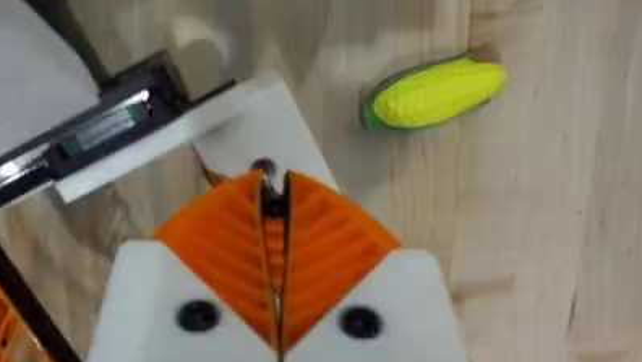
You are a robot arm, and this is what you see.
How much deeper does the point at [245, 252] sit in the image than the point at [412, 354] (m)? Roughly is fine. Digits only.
0.03
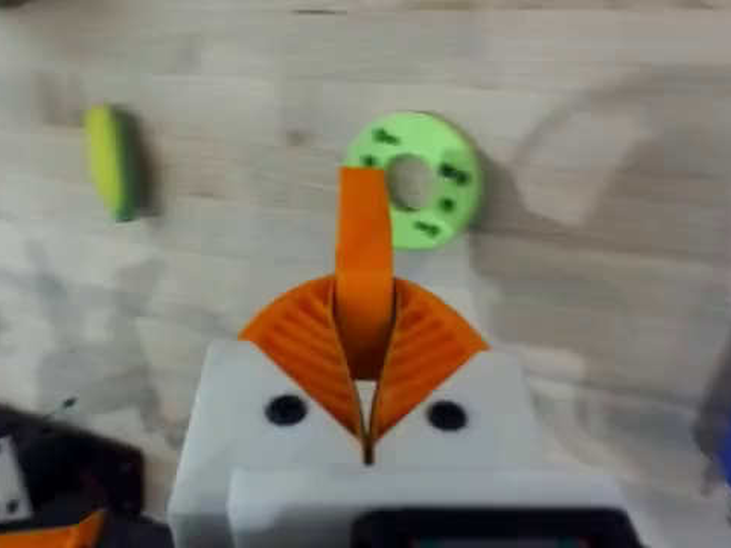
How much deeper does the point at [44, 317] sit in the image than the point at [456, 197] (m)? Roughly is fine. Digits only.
0.17
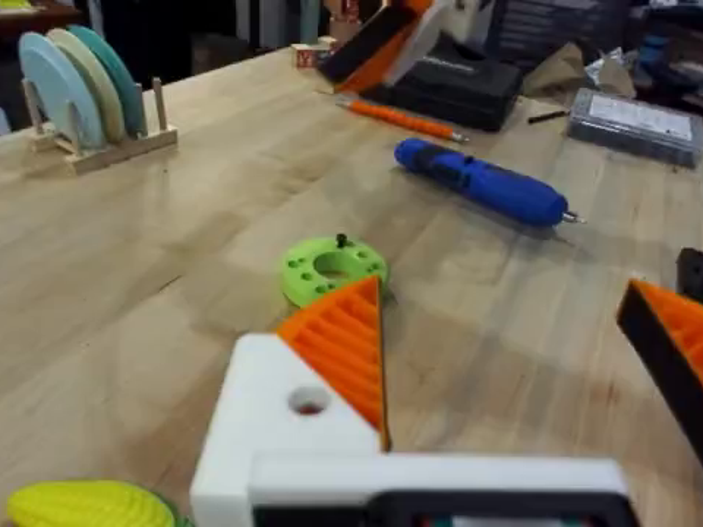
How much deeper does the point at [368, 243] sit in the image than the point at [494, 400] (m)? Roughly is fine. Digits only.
0.14
